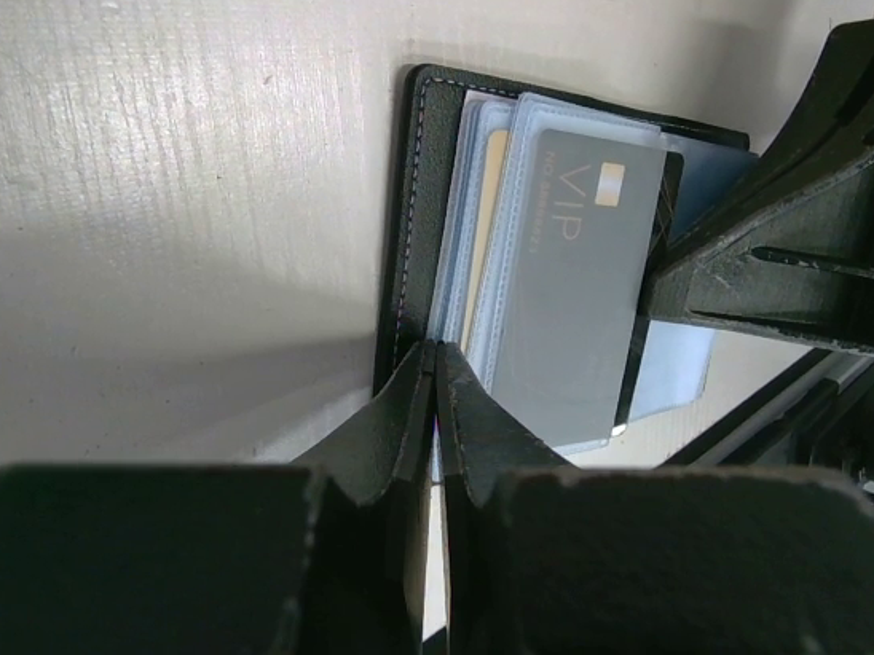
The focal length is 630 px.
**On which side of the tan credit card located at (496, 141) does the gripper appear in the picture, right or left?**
Left.

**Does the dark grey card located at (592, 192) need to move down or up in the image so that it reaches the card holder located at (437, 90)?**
Up.

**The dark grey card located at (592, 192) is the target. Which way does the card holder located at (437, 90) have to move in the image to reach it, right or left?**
Right.

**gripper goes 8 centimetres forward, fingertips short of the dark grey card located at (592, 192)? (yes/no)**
No.

